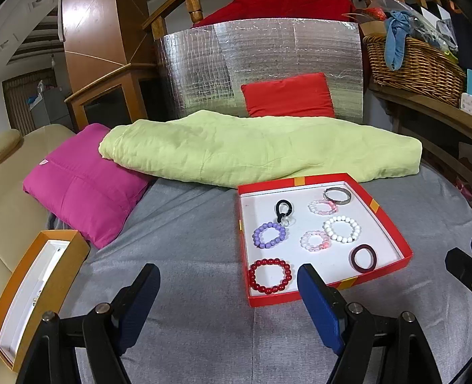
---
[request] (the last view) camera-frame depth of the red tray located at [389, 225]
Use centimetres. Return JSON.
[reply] {"estimate_cm": 28.6}
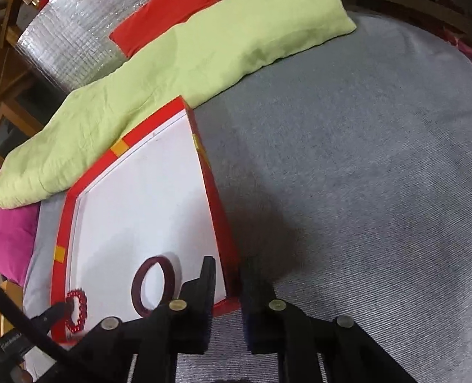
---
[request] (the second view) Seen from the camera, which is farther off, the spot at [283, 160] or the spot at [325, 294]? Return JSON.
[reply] {"estimate": "spot at [283, 160]"}
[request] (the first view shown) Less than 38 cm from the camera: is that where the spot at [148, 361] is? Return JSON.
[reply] {"estimate": true}
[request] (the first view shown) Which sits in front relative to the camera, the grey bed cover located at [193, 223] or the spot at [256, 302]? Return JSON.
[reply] {"estimate": "spot at [256, 302]"}
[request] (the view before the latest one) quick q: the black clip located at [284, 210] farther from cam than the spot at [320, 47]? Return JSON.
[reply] {"estimate": false}
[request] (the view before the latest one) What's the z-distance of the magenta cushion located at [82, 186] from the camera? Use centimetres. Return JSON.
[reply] {"estimate_cm": 41.1}
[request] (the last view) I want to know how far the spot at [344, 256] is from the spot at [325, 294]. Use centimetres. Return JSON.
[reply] {"estimate_cm": 2.6}
